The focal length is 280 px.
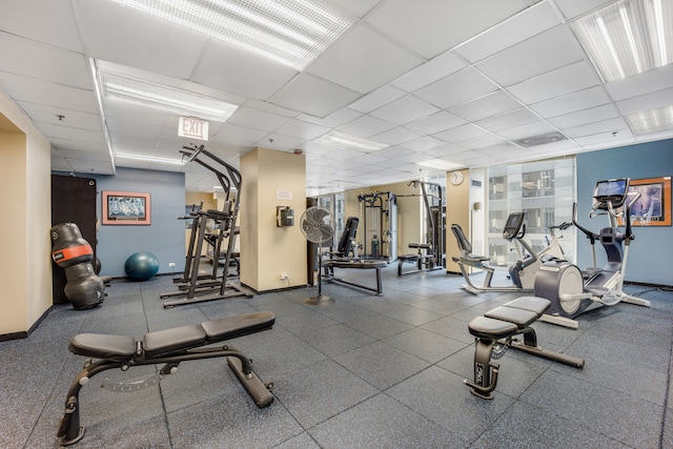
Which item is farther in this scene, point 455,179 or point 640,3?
point 455,179

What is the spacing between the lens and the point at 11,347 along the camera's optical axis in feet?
9.75

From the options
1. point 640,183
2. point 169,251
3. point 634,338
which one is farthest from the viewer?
point 169,251

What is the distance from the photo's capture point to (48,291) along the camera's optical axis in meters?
4.21

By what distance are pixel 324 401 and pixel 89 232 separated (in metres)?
5.37

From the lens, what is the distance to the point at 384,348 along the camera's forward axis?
2920 mm

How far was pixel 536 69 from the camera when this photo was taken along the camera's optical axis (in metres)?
2.77

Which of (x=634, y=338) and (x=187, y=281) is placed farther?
(x=187, y=281)

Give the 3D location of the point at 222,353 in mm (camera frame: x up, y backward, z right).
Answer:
(-962, -2080, -848)

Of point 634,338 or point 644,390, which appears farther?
point 634,338

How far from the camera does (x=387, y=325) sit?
11.8 ft

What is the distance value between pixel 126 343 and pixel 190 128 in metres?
2.98

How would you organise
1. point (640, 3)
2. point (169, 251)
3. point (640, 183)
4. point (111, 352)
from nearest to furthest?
point (111, 352) → point (640, 3) → point (640, 183) → point (169, 251)

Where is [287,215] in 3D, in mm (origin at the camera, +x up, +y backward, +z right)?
(181, -5340, -933)

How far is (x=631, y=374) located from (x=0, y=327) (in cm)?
636

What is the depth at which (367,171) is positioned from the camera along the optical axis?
7.86 metres

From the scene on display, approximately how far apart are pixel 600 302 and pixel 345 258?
156 inches

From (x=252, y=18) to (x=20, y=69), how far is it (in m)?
2.18

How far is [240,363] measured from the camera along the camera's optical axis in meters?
2.52

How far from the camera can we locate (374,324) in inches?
143

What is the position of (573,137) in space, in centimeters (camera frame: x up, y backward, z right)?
(150, -482, 408)

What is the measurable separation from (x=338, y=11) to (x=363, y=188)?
980 cm

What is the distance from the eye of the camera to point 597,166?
591 centimetres
